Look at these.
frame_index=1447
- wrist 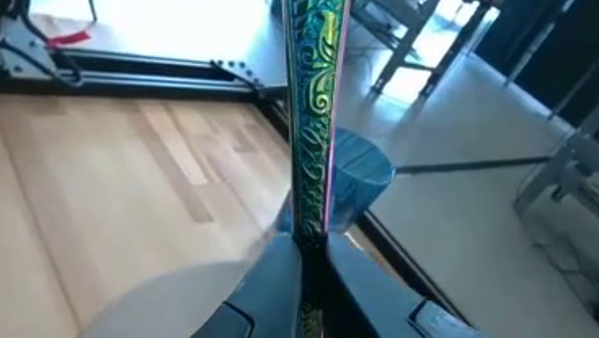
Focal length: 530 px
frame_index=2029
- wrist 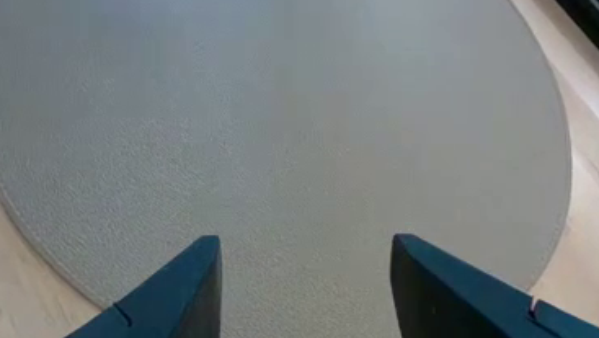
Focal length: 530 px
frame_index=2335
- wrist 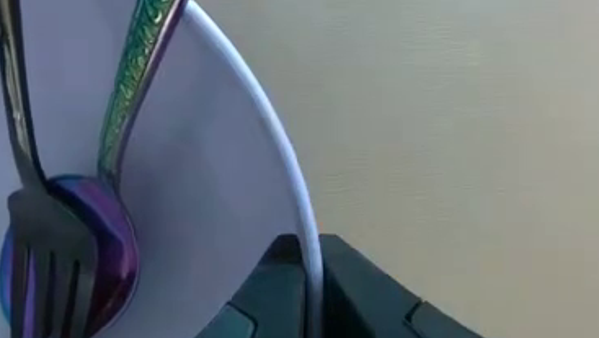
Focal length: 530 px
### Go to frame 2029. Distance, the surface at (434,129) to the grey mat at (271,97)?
0.1m

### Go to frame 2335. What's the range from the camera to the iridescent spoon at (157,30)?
0.1m

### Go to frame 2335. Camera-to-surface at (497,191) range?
0.2m

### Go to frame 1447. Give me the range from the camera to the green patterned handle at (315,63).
0.1m

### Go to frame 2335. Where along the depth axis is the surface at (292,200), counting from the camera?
0.1m

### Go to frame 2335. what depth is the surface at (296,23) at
0.2m

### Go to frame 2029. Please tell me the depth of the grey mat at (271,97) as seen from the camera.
0.3m

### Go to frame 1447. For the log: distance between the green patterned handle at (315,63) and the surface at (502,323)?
2.3m

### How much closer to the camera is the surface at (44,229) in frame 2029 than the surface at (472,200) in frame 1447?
2.7m

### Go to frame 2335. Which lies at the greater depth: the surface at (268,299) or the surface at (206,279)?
The surface at (206,279)

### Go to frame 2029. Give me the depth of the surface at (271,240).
0.3m

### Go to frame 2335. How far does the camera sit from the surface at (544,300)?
0.2m

